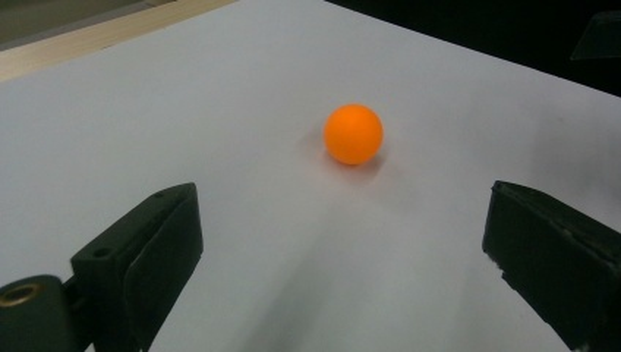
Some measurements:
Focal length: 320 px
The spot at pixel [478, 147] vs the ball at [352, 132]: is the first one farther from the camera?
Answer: Yes.
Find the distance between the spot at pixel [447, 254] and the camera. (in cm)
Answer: ~18.2 cm.
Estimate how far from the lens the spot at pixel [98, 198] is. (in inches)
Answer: ~7.4 in.
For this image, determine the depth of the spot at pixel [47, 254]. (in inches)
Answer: ~6.4 in.
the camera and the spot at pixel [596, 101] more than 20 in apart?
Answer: No.
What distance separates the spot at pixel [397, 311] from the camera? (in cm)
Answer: ~15.7 cm.
